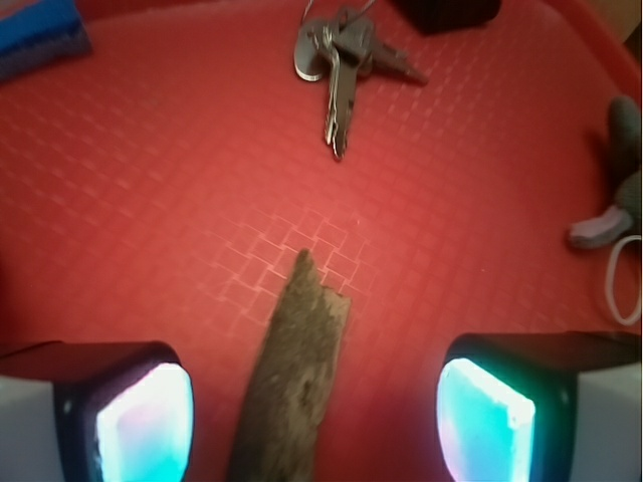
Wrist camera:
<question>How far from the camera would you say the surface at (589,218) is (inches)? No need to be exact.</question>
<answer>5 in, roughly.</answer>
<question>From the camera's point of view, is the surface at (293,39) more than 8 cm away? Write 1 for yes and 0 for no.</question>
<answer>1</answer>
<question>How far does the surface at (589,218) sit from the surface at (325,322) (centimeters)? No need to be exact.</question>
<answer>~13 cm</answer>
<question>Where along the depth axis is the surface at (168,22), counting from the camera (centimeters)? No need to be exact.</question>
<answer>15 cm.</answer>
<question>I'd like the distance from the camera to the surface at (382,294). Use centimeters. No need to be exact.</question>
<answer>Approximately 12 cm.</answer>
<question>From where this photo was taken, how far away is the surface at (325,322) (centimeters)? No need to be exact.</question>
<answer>The camera is 9 cm from the surface at (325,322).</answer>
